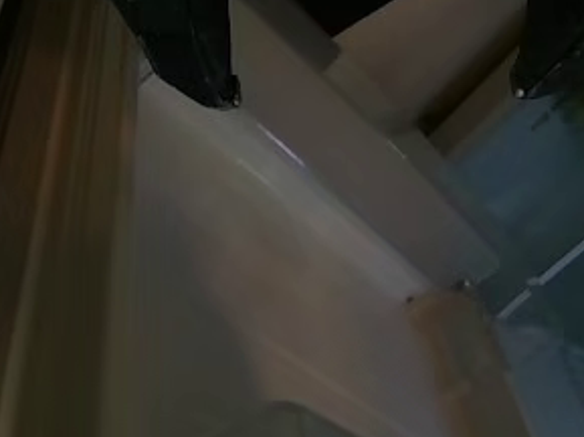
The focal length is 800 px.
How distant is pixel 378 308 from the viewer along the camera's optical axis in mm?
633

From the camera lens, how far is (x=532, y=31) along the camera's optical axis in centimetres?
10.1

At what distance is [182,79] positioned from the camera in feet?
0.328

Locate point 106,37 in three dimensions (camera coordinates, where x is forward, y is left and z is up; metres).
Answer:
(0.399, 0.093, 0.091)

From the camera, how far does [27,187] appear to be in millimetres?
321

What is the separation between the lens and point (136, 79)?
37.8 centimetres

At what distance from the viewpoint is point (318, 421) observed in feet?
0.783

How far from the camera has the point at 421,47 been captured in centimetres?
92.8

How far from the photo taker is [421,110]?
98.6 centimetres

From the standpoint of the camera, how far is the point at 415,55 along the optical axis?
933 millimetres
